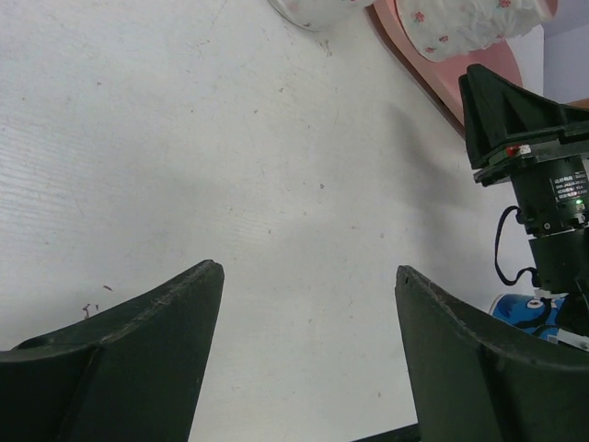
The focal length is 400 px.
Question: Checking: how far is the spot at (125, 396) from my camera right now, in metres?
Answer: Relative to the camera, the spot at (125, 396) sits at a depth of 0.080 m.

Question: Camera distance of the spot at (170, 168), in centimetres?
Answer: The spot at (170, 168) has a depth from the camera of 26.1 cm.

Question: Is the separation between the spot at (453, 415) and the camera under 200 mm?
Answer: Yes.

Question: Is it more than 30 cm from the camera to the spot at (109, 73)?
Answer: No.

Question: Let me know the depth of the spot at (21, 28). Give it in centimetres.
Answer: The spot at (21, 28) lies at roughly 21.4 cm from the camera.

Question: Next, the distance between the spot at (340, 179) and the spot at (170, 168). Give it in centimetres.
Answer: The Euclidean distance from the spot at (340, 179) to the spot at (170, 168) measures 15.9 cm.

